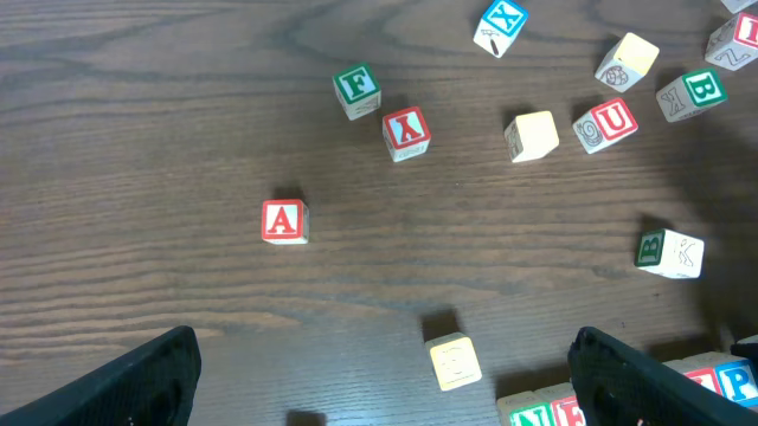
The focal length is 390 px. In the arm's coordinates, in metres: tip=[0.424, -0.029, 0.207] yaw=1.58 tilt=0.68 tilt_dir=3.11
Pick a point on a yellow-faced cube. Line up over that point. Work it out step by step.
Yellow-faced cube: pixel (451, 348)
Going straight down, the gripper lands at: (372, 315)
Offset right in the image ≈ 0.056 m
Offset up in the image ≈ -0.022 m
Image right, in the arm's axes = (cos(yaw), sin(yaw)) = (cos(1.58), sin(1.58)) = (-0.009, 1.000)
Image up, in the arm's axes = (-sin(yaw), cos(yaw)) = (-1.000, -0.009)
Move = offset right * image right + offset up * image up = 0.056 * (-0.009, 1.000) + (-0.022) * (-1.000, -0.009) = (0.021, 0.056) m
Target = tip + move = (0.424, -0.029) + (0.021, 0.056) = (0.445, 0.027) m
Distance to move = sqrt(0.021^2 + 0.056^2) = 0.060 m
Lined up already (within 0.02 m)? 0.060 >= 0.02, so no
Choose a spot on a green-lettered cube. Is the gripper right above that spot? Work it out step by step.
Green-lettered cube: pixel (357, 84)
Going straight down, the gripper lands at: (372, 315)
Offset right in the image ≈ -0.015 m
Offset up in the image ≈ 0.182 m
Image right, in the arm's axes = (cos(yaw), sin(yaw)) = (cos(1.58), sin(1.58)) = (-0.009, 1.000)
Image up, in the arm's axes = (-sin(yaw), cos(yaw)) = (-1.000, -0.009)
Move = offset right * image right + offset up * image up = -0.015 * (-0.009, 1.000) + 0.182 * (-1.000, -0.009) = (-0.182, -0.017) m
Target = tip + move = (0.424, -0.029) + (-0.182, -0.017) = (0.242, -0.046) m
Distance to move = sqrt((-0.182)^2 + (-0.017)^2) = 0.183 m
Lined up (within 0.02 m)? 0.183 >= 0.02, so no
